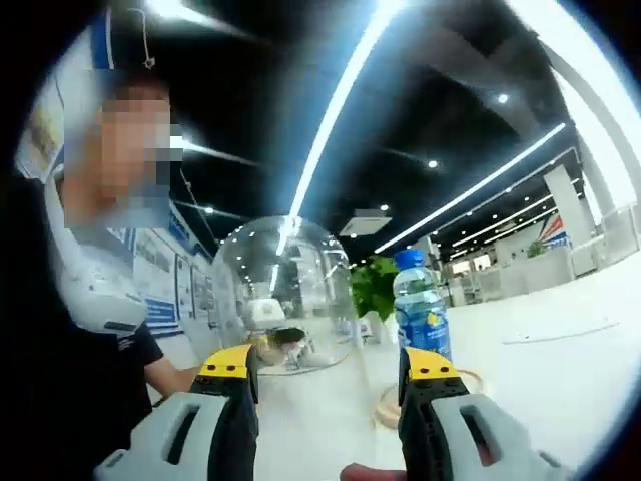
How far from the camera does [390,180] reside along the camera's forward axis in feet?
10.803

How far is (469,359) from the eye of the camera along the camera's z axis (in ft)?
1.030

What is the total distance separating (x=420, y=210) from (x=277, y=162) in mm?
2993

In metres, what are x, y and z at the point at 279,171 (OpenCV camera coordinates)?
(-0.704, -1.059, 2.842)

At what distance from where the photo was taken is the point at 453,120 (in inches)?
82.43

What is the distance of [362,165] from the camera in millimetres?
2934

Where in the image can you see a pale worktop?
(561, 361)

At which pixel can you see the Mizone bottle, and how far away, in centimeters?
(421,316), 22.8 centimeters

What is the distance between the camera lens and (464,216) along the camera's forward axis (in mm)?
4275

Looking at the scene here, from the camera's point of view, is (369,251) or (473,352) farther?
(369,251)

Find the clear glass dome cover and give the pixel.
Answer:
[285, 296]

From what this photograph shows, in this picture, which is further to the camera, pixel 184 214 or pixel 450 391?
pixel 184 214

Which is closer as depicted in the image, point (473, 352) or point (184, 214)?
point (473, 352)

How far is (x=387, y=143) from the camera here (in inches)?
100.75

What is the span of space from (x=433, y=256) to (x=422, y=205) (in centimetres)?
103.2

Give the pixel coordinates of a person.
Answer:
(120, 376)

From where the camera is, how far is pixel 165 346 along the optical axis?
1.677 metres

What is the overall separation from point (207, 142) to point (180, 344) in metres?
2.612

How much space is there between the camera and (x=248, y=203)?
11.245 ft

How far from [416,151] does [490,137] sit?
132.1 centimetres

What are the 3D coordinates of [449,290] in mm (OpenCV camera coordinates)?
(2381, 873, 3685)
